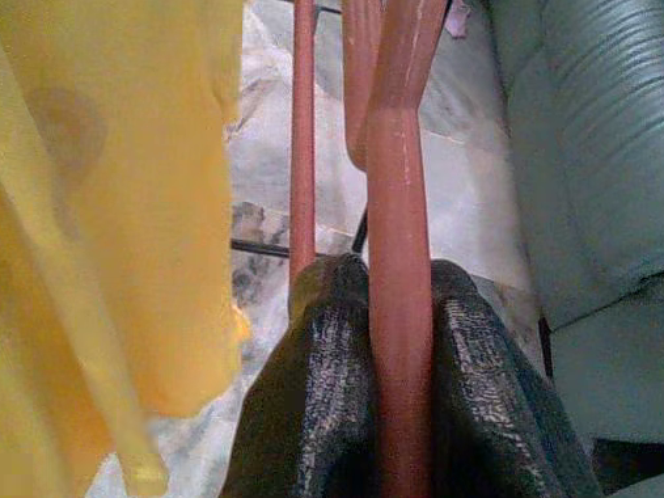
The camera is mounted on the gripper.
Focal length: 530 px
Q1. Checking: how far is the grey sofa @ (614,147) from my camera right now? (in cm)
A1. Around 70.8 cm.

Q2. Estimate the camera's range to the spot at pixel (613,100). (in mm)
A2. Around 731 mm.

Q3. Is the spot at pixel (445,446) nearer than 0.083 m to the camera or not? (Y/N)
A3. Y.

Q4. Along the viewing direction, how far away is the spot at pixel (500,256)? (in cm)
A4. Around 100.9 cm.

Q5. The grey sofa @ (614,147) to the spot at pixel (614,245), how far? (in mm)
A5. Around 135 mm.

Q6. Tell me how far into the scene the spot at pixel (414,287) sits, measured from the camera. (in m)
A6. Around 0.074 m.

